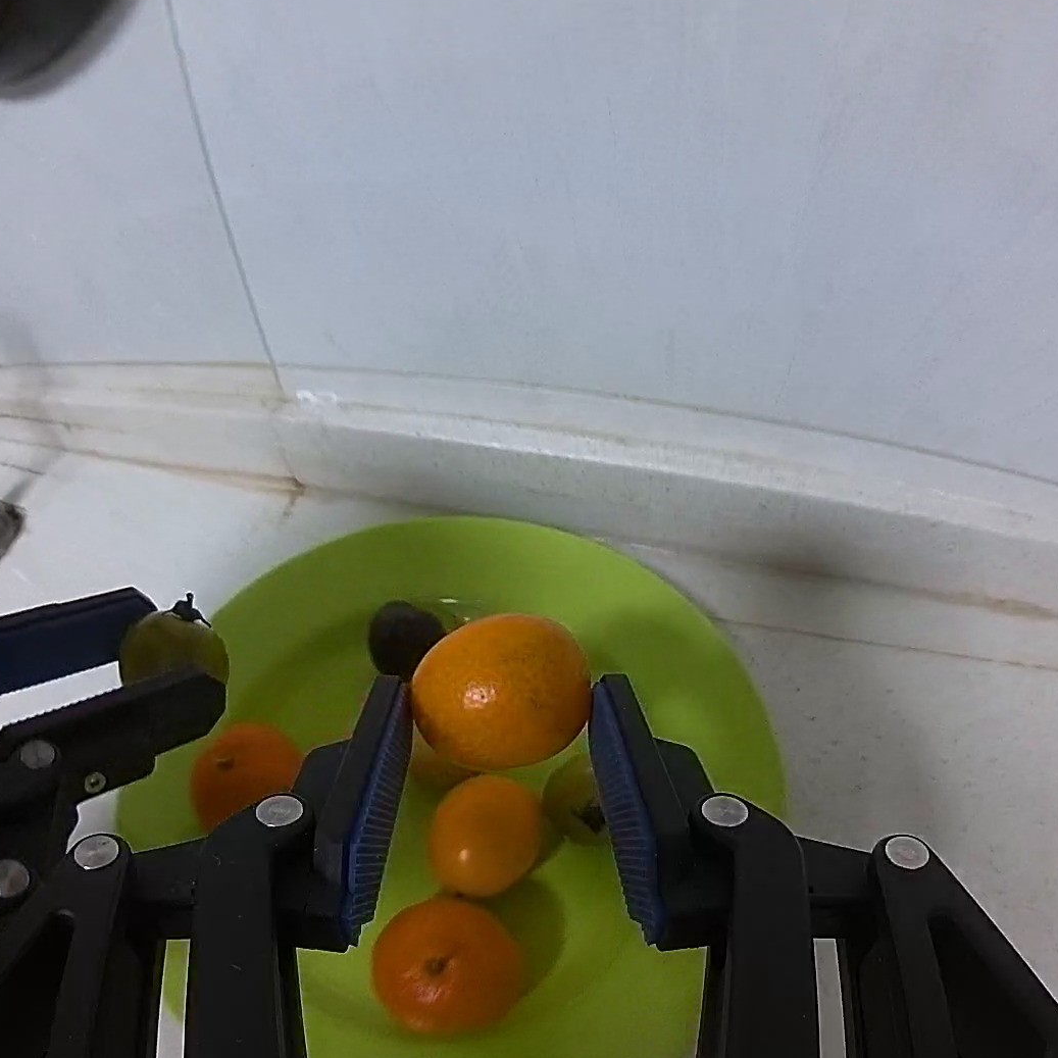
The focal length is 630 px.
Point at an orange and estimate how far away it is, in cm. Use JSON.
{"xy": [504, 689], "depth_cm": 10.9}
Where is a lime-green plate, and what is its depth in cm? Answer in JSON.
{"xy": [606, 1016], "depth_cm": 12.9}
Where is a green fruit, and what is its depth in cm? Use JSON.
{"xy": [170, 639], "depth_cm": 13.3}
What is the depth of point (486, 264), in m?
0.20
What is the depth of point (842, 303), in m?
0.17
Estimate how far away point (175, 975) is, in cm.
13.5
